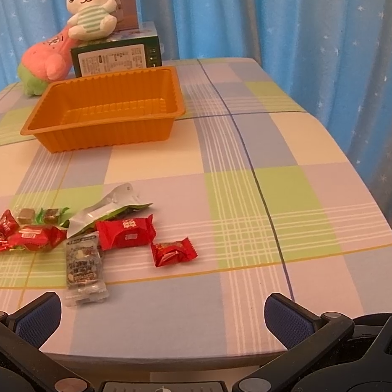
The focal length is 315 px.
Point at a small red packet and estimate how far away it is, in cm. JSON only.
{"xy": [173, 252], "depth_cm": 33.2}
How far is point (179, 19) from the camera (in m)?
0.842
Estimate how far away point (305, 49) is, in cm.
81.8
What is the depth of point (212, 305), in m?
0.300
